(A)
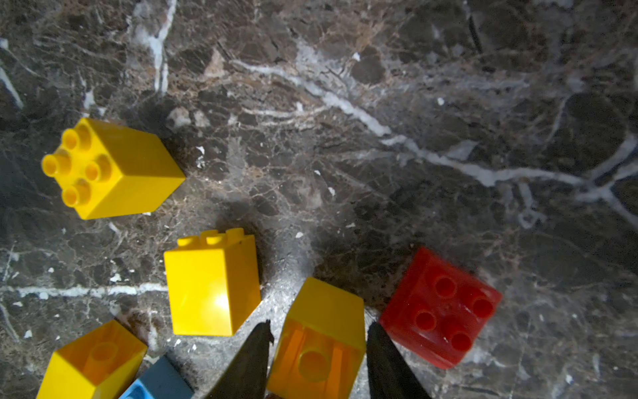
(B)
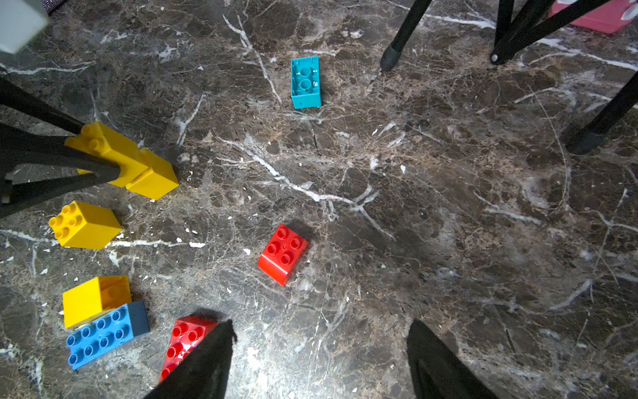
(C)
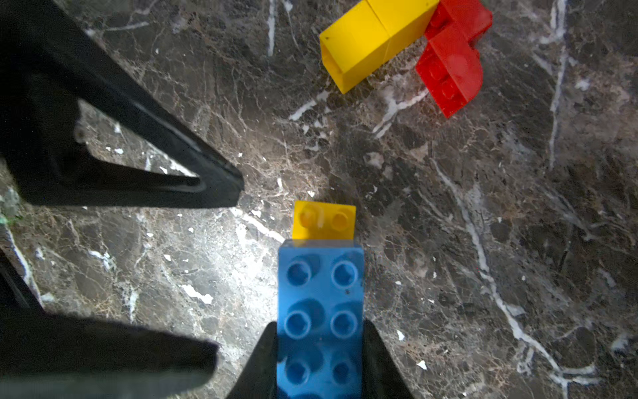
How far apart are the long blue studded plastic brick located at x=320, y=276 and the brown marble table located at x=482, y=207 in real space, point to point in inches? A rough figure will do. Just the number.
7

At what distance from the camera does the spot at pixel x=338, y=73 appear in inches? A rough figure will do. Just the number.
7

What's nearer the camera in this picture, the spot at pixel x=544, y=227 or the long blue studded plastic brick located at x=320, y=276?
long blue studded plastic brick located at x=320, y=276

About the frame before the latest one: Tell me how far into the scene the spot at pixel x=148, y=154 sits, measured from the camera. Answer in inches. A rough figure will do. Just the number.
9

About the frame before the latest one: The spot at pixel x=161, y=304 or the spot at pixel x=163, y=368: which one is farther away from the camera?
spot at pixel x=161, y=304

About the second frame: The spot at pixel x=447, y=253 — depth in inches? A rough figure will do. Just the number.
8

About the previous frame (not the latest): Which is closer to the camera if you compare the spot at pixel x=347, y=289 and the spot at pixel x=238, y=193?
spot at pixel x=347, y=289

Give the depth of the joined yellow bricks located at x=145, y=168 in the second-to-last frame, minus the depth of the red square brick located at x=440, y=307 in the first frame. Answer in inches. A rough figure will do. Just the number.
5

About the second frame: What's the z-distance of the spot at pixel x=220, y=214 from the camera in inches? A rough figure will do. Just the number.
10

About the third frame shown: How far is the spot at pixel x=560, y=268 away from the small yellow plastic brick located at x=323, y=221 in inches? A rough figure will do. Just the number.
8

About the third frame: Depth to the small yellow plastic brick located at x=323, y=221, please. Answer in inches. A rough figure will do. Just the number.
4

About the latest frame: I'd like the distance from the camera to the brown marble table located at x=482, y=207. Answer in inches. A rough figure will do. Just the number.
7

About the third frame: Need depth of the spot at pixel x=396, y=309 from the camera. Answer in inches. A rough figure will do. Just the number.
7

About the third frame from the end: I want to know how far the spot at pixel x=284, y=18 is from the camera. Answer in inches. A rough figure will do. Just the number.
5

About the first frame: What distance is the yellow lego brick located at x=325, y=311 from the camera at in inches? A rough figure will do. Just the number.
4

